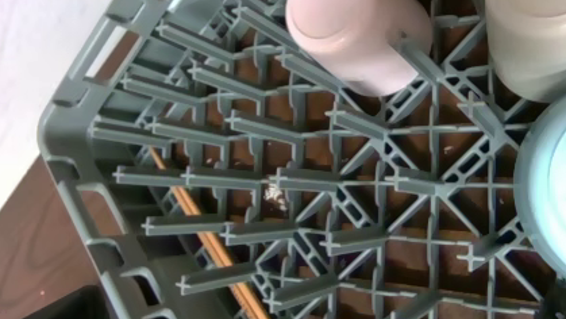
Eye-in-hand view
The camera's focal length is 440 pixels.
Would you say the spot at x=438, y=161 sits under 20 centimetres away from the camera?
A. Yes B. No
B
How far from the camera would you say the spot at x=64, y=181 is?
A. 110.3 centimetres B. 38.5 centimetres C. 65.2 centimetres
B
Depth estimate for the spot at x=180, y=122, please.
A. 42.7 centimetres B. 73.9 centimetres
A
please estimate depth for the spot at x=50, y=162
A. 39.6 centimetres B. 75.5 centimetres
A
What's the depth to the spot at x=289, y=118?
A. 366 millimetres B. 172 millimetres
A
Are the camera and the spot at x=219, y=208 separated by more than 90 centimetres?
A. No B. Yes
A
